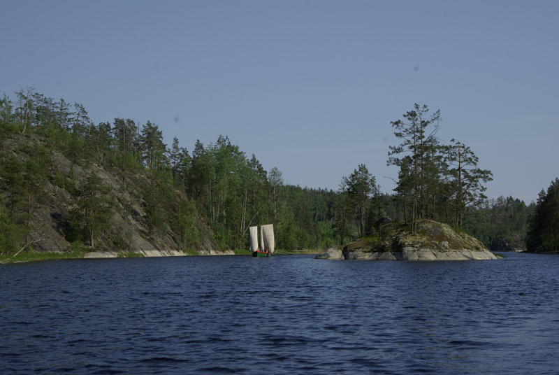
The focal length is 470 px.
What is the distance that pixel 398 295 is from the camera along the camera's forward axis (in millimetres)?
31562

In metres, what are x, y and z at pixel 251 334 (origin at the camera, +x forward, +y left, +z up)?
(18.89, 1.13, -5.87)

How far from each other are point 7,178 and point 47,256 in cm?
1396

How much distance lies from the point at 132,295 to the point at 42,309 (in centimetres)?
730

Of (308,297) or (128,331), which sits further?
(308,297)

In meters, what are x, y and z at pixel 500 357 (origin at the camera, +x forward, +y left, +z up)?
(14.99, -7.00, -5.37)

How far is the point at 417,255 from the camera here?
244 feet

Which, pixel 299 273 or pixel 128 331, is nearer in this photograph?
pixel 128 331

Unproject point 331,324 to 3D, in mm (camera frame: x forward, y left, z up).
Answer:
(21172, -2328, -6110)

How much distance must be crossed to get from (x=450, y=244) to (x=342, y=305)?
5453 cm

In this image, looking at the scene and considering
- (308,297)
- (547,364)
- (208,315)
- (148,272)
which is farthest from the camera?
(148,272)

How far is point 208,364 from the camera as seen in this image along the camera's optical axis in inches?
556

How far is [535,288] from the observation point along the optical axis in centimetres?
3669

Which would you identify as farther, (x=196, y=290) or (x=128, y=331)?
(x=196, y=290)

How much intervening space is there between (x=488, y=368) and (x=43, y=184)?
77271 mm

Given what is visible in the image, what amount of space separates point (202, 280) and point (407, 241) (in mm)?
42683

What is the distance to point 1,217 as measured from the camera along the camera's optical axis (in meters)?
63.8

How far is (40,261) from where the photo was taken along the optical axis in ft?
231

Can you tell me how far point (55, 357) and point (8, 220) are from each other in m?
57.8

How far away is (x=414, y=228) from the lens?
7850 centimetres

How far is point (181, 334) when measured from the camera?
18.7 metres

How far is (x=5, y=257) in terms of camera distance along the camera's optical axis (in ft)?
213

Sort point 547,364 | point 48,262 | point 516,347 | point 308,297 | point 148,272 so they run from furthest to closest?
1. point 48,262
2. point 148,272
3. point 308,297
4. point 516,347
5. point 547,364
